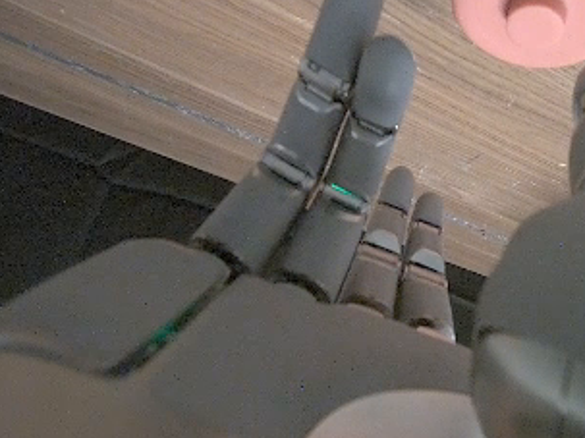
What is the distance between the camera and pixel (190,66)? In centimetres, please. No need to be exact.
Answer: 41 centimetres
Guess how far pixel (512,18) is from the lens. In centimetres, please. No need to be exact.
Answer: 17 centimetres
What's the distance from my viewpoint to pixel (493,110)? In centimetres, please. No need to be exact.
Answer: 29 centimetres
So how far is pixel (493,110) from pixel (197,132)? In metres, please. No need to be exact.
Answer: 0.39 metres
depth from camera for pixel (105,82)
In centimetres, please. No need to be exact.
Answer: 53 centimetres
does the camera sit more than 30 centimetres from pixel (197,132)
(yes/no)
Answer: Yes
